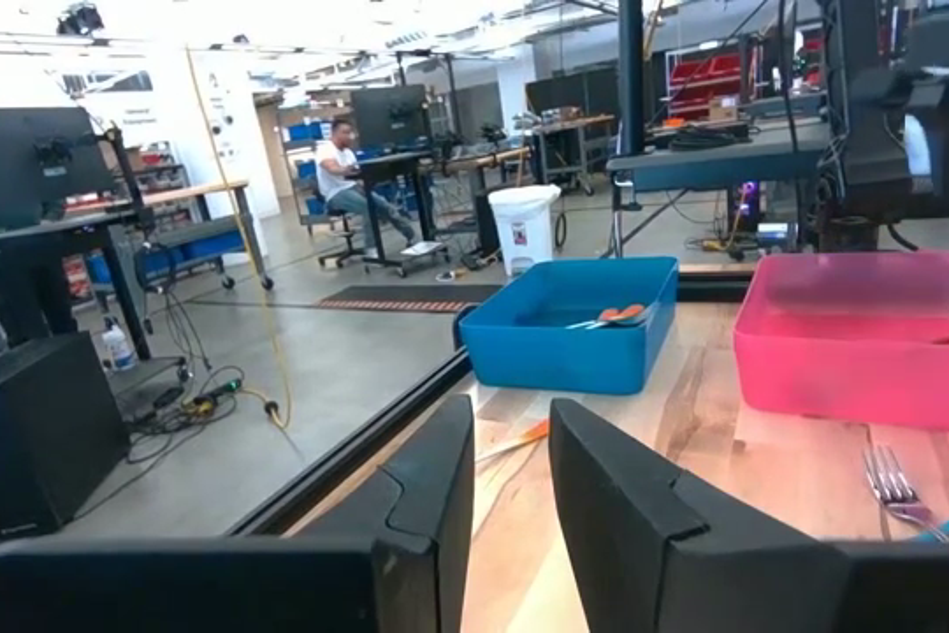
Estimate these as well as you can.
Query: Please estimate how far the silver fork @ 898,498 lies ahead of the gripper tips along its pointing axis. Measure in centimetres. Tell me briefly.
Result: Still 18.9 cm.
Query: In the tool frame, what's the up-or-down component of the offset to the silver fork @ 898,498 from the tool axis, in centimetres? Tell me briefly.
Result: 16.2 cm down in the tool frame.
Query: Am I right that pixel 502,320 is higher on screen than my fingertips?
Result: Yes.
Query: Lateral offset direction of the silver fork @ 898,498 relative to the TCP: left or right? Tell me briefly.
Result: Right, I think.
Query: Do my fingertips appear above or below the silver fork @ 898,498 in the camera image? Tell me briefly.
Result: In the camera image, the fingertips are above the silver fork @ 898,498.
